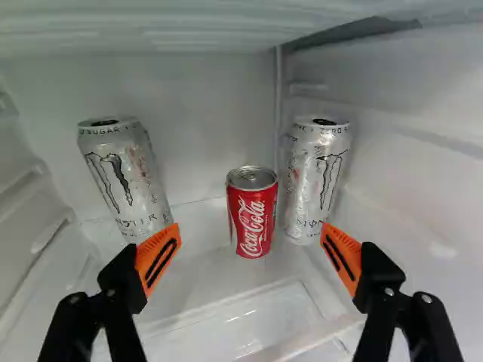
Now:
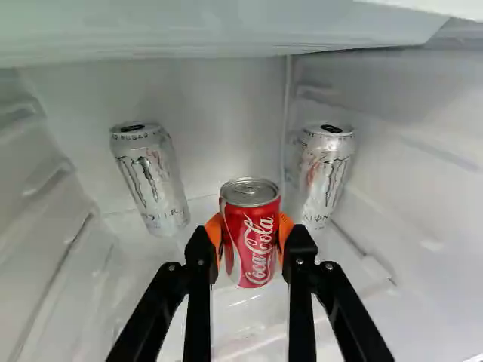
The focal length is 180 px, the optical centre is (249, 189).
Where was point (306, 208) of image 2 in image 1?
[299, 212]
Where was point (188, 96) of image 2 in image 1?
[172, 93]
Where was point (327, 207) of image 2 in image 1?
[322, 210]
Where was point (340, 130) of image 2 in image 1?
[334, 123]
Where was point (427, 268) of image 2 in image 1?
[439, 279]
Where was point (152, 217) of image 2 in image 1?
[126, 224]
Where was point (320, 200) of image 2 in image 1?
[314, 202]
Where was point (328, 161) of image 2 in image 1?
[322, 157]
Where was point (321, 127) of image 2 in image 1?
[314, 121]
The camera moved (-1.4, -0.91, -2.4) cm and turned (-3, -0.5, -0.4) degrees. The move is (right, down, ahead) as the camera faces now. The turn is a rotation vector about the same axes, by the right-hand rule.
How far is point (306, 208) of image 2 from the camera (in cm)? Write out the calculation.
Same point in image 1: (299, 212)
Lens distortion: small
Without the rotation = (299, 212) rotated by (3, 0.5, 0.4) degrees = (300, 203)
Shift in x = 300 - 306 = -6 px, too small to triangulate
Depth by eye ~ 23.4 cm
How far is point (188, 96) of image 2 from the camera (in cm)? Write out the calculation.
Same point in image 1: (172, 93)
Lens distortion: small
Without the rotation = (172, 93) rotated by (3, 0.5, 0.4) degrees = (172, 80)
Shift in x = 172 - 188 = -16 px
Pixels from centre = 172 - 249 = -77 px
Depth = (focal length * move right - pixels from centre * move ahead) / shift = (180 * (-1.4) - (-77) * (-2.4)) / (-16) = (-252 - 184.8) / (-16) = -436.8 / (-16) = 27.3 cm
